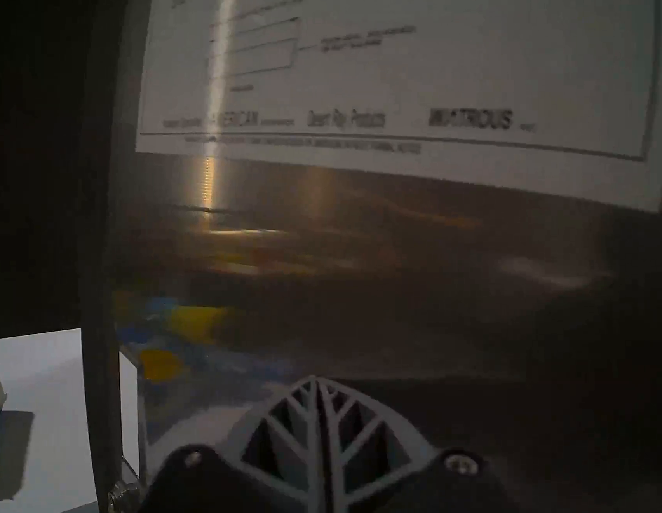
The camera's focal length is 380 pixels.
The surface at (7, 95) is how far from the camera, in centimeters? Leave out the unit.
106.1

Is the distance from the camera to the surface at (452, 478) smaller than the distance from the camera to the surface at (74, 152)?
yes

distance from camera to the surface at (69, 9), in centimeters? Leave out the unit.
113.9

What depth does the camera see the surface at (58, 449) at, in centimeters? Leave out the unit.
36.6

Range to the surface at (72, 243), in centimeters? Leave out the unit.
135.7

distance from camera to the surface at (23, 181), in centimeters? Leave out the unit.
116.8

In the actual world, the surface at (7, 95) is how far from the surface at (74, 152), in centimeters? Leave out the unit.
30.2

